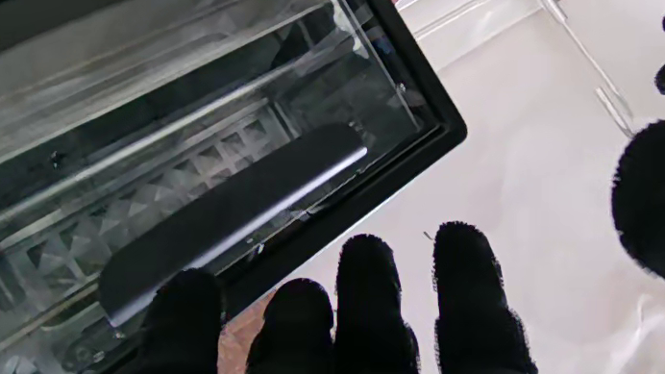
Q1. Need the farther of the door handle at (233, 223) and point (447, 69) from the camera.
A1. That's point (447, 69).

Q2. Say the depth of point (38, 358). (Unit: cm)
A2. The depth is 23.2 cm.

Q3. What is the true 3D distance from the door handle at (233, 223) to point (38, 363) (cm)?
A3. Straight line: 8.8 cm.

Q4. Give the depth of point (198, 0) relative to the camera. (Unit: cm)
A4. Looks like 25.0 cm.

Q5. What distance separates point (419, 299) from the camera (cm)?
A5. 59.6 cm or so.

